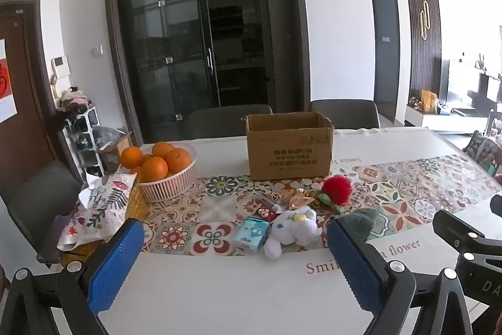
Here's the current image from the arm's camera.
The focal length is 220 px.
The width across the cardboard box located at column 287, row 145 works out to 228 millimeters.
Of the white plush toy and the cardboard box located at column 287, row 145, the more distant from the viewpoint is the cardboard box.
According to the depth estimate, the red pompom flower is 465 millimeters from the camera.
